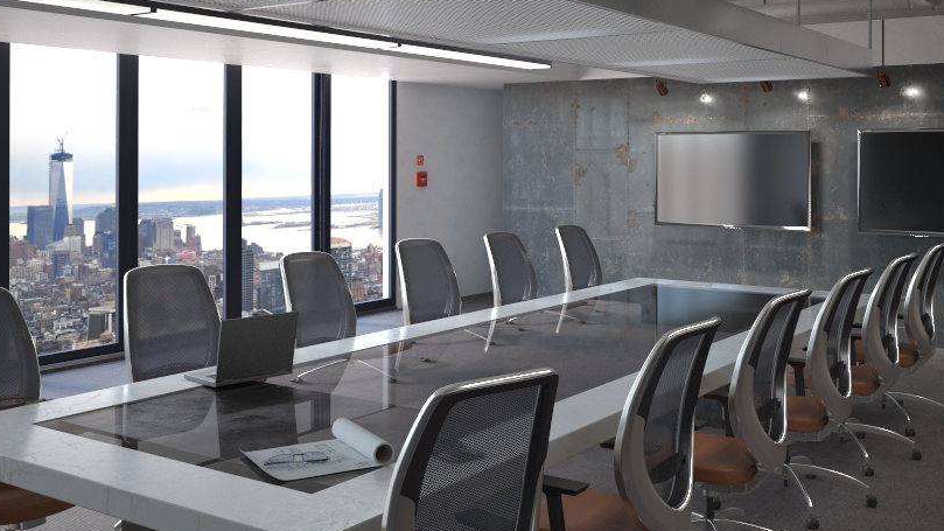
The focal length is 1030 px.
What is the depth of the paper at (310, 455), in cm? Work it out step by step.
Edges: (249, 459), (382, 438)
Real size ≈ 41.9 cm
Size in the image = √((382 - 249)² + (459 - 438)²) = 135 px
Depth = focal length × real size / size in the image = 1030 × 41.9 / 135 = 319.7 cm
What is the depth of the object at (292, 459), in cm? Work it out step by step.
Edges: (265, 460), (328, 455)
Real size ≈ 19.3 cm
Size in the image = √((328 - 265)² + (460 - 455)²) = 63 px
Depth = focal length × real size / size in the image = 1030 × 19.3 / 63 = 315.5 cm
